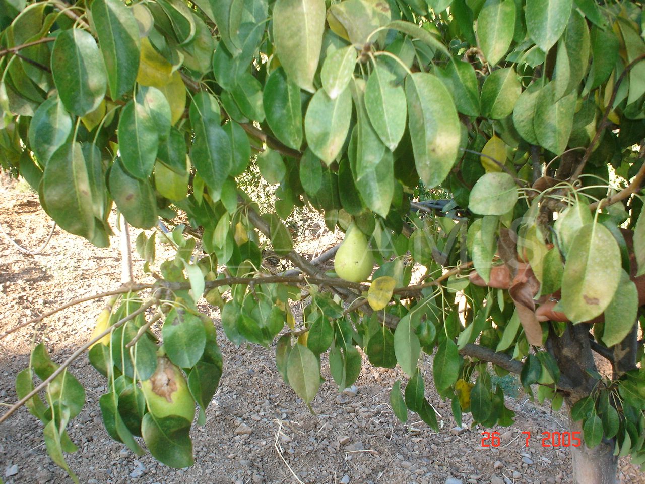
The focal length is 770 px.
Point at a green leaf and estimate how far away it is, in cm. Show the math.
Position in the image: (432, 126)
Edge pixels: (423, 72), (439, 183)
Span in the image = sqrt((439 - 423)^2 + (183 - 72)^2) = 112 px
Actual span: about 8.8 cm
Depth = focal length * actual span / span in the image = 770 * 8.8 / 112 = 60.5 cm
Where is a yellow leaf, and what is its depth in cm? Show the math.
Position in the image: (175, 96)
Edge pixels: (174, 71), (176, 122)
Span in the image = sqrt((176 - 174)^2 + (122 - 71)^2) = 51 px
Actual span: about 4.6 cm
Depth = focal length * actual span / span in the image = 770 * 4.6 / 51 = 69.5 cm
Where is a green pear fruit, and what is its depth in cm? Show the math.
Position in the image: (168, 391)
Edge pixels: (156, 359), (191, 422)
Span in the image = sqrt((191 - 156)^2 + (422 - 359)^2) = 72 px
Actual span: about 6.8 cm
Depth = focal length * actual span / span in the image = 770 * 6.8 / 72 = 72.7 cm
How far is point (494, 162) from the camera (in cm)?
87.6
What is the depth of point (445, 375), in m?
0.989
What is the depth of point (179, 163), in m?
0.704
